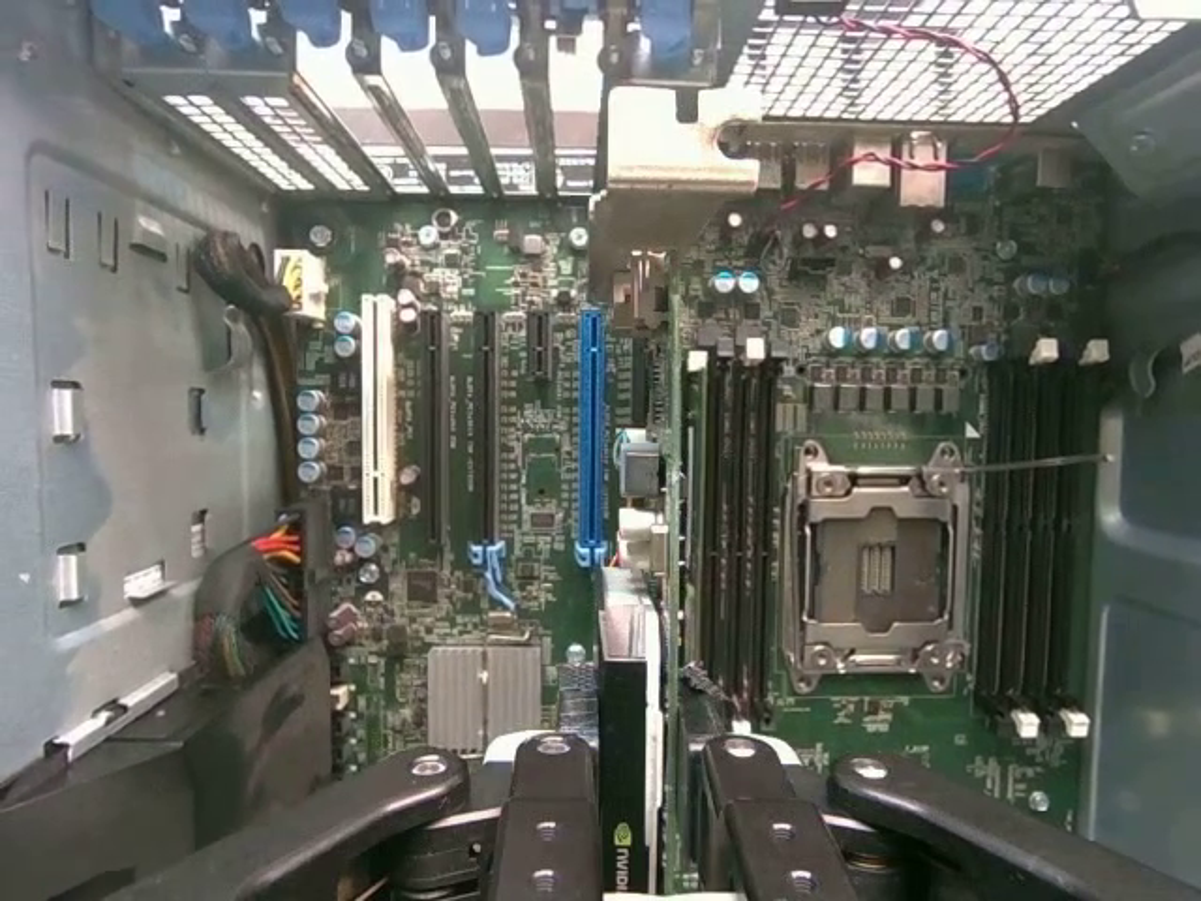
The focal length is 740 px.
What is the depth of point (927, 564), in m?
0.30
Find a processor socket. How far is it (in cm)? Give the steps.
Pixel: (873, 567)
Edge pixels: (873, 672), (876, 465)
Apparent span = √((876 − 873)² + (672 − 465)²) = 207 px
Actual span ≈ 8.4 cm
Distance from the camera = focal length × actual span ÷ apparent span = 740 × 8.4 ÷ 207 = 30.0 cm
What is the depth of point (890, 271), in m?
0.29
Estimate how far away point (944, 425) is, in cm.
29.6
